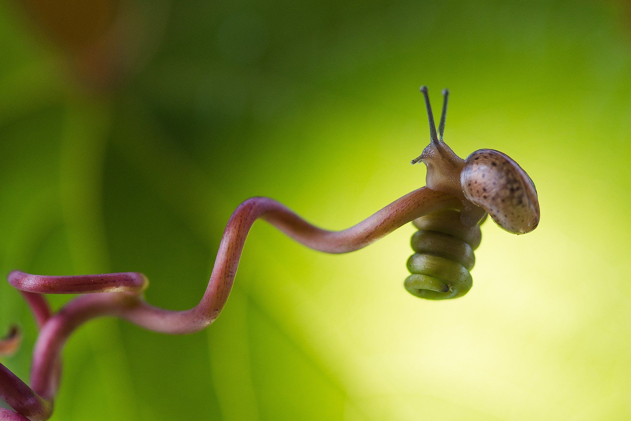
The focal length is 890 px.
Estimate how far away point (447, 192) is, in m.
0.099
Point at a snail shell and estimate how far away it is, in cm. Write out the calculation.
Location: (501, 190)
Opposite edges: (469, 155), (535, 227)
Size in pixels = √((535 − 469)² + (227 − 155)²) = 98 px
Actual size ≈ 1.0 cm
Distance from the camera = focal length × actual size ÷ size in pixels = 890 × 1.0 ÷ 98 = 9.1 cm
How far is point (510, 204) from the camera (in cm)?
9.1
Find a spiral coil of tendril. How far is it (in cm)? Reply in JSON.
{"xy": [441, 256], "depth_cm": 9.5}
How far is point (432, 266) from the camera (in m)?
0.094
